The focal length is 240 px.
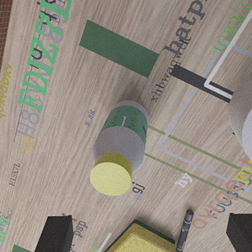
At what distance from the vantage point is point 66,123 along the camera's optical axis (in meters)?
0.276

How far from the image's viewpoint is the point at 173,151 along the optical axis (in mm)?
273

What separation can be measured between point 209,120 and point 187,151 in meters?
0.044

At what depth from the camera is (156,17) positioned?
214 mm

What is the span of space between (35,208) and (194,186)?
0.231 meters

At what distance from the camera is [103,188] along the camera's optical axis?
174 millimetres

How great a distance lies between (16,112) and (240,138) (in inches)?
9.51

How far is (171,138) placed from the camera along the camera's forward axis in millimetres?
266

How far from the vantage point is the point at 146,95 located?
0.248 metres

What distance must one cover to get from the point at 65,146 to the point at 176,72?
0.157m

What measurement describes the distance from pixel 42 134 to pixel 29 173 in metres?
0.069

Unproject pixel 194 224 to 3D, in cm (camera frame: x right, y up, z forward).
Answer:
(9.2, -13.1, 31.8)

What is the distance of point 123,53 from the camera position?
0.760ft

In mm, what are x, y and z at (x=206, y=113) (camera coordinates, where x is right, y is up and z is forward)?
(84, 12, 248)

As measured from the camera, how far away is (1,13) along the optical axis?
0.811 meters

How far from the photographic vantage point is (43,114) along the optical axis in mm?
275

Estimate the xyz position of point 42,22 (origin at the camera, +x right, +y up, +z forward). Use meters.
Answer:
(-0.081, 0.100, 0.229)
